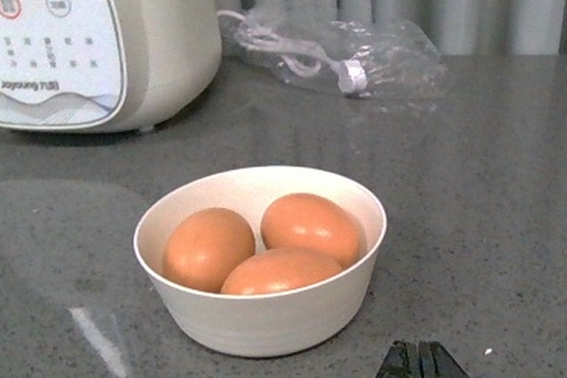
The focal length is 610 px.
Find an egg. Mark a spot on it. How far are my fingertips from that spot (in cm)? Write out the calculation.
Where the fingertips would meet: pixel (399, 358), depth ≈ 10.0 cm
Egg: pixel (312, 222), depth ≈ 29.7 cm
Ahead = object depth − fingertip depth = 29.7 − 10.0 = 19.7 cm
Right of the fingertips ≈ -2.7 cm
Down from the fingertips ≈ -2.3 cm
Straight-line distance = √(ahead² + right² + down²) = √(19.7² + (-2.7)² + (-2.3)²) = 20.0 cm
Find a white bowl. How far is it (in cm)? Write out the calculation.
Pixel: (285, 322)
Opposite edges: (140, 261), (374, 261)
Size in pixels = 374 − 140 = 234 px
Real size ≈ 10.3 cm
Depth = focal length × real size / size in pixels = 610 × 10.3 / 234 = 26.9 cm
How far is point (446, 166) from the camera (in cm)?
44.3
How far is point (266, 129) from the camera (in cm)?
50.7
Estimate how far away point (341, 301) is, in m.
0.26
